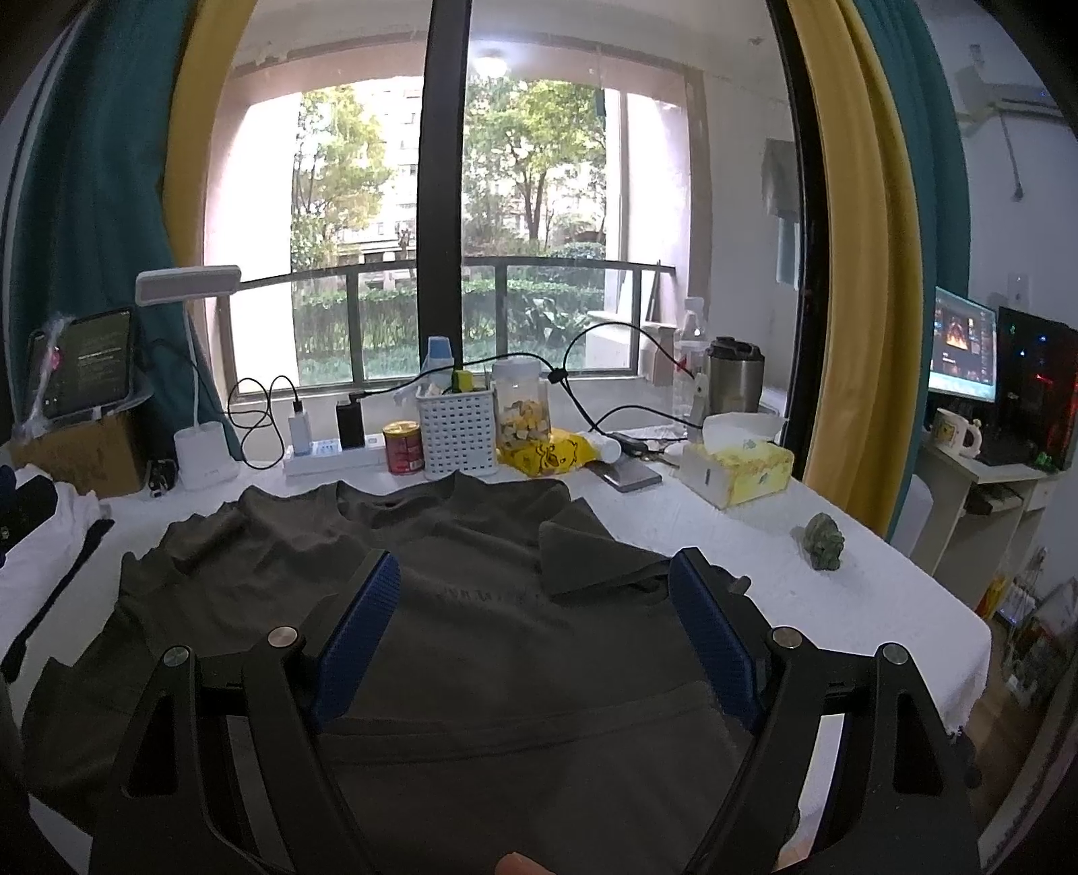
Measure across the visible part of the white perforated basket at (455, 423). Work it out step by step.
Actual size ~ 9.6 cm
Opposite edges: (421, 438), (495, 431)
Apparent size = sqrt((495 - 421)**2 + (438 - 431)**2) = 74 px
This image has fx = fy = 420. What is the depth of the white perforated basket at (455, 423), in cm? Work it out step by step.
Depth = focal length * actual size / apparent size = 420 * 9.6 / 74 = 54.5 cm
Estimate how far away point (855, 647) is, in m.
0.219
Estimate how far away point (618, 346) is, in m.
2.329
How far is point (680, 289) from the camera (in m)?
2.137
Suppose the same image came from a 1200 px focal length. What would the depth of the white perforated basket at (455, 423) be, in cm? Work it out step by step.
Depth = focal length * actual size / apparent size = 1200 * 9.6 / 74 = 155.7 cm
